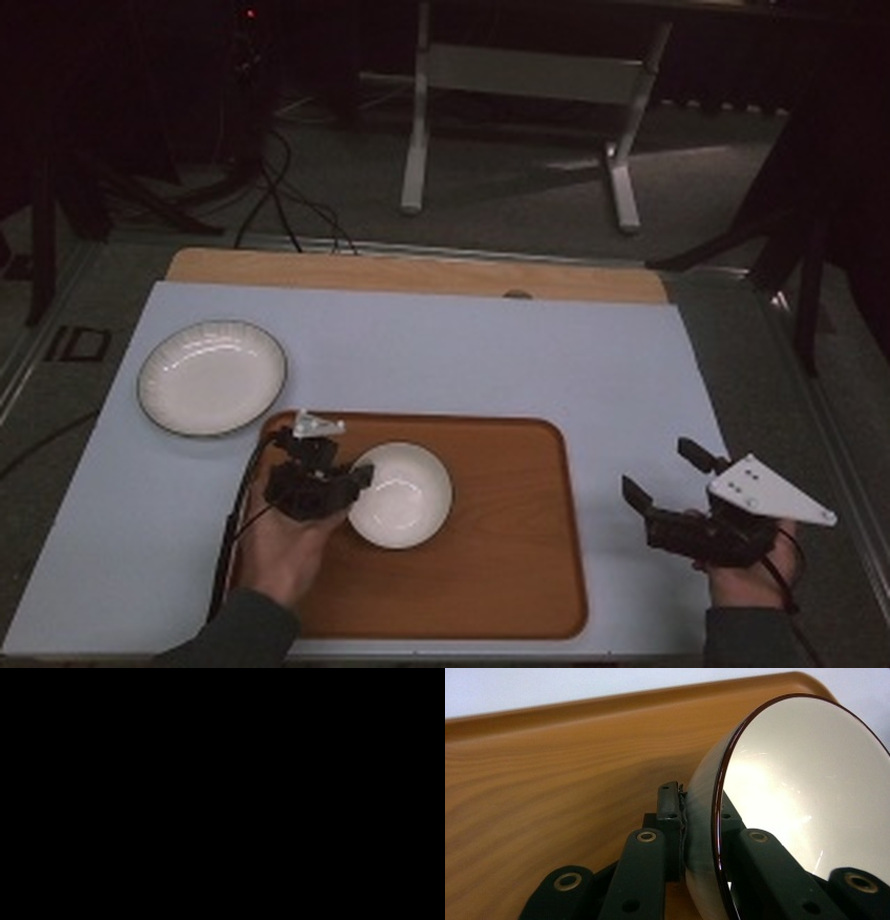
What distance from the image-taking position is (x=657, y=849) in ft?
0.218

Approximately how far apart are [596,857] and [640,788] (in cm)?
5.0

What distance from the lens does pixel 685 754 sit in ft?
0.556

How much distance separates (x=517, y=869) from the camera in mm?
113

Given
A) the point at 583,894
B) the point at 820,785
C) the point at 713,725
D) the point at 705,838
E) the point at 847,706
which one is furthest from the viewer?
the point at 847,706

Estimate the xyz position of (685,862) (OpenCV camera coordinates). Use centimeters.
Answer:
(0.7, 2.6, 8.6)

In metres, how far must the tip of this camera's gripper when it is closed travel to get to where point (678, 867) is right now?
0.039

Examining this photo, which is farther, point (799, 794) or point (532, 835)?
point (799, 794)

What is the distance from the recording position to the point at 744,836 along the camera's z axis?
0.072 metres

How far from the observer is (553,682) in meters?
0.165

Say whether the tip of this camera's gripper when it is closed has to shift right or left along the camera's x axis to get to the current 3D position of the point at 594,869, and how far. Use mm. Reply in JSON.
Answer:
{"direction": "left", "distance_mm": 50}

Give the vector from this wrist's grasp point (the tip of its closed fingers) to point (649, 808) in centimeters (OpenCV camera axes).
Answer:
(-2.2, 0.3, 3.3)

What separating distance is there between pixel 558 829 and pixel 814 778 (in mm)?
162

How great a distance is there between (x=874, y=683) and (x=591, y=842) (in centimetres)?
43.1

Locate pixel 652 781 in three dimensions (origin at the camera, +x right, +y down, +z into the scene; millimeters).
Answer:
(-10, -9, 154)

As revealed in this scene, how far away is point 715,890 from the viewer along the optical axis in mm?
68

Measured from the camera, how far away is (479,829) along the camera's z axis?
0.115 m

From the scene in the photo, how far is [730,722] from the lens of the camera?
19.7cm

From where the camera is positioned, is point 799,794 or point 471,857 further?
point 799,794

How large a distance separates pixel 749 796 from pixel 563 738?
13.2cm

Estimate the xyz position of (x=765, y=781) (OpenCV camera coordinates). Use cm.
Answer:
(6.9, -0.9, 15.8)

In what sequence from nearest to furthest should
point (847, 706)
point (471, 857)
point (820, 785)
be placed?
point (471, 857) < point (820, 785) < point (847, 706)

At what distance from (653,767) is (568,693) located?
0.083 meters

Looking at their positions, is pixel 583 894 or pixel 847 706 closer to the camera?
pixel 583 894

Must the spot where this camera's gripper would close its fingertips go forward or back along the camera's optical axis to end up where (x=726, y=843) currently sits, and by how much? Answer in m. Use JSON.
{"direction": "back", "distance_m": 0.037}

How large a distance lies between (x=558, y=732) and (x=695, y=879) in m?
0.125

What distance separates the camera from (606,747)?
15.3 centimetres
